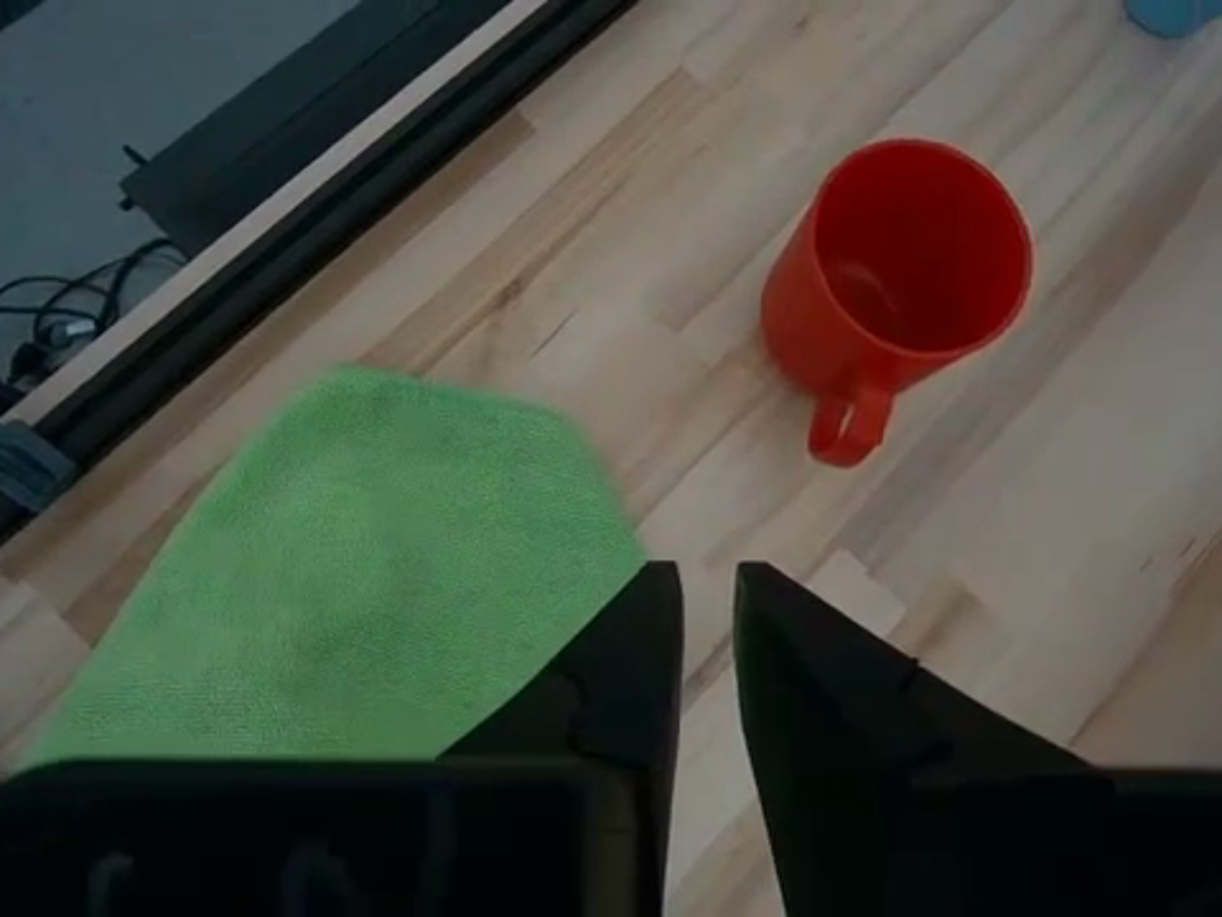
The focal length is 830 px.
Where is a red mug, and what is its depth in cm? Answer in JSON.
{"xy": [897, 289], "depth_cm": 37.8}
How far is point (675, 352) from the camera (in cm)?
37.6
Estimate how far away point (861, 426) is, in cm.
30.6
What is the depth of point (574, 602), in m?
0.338
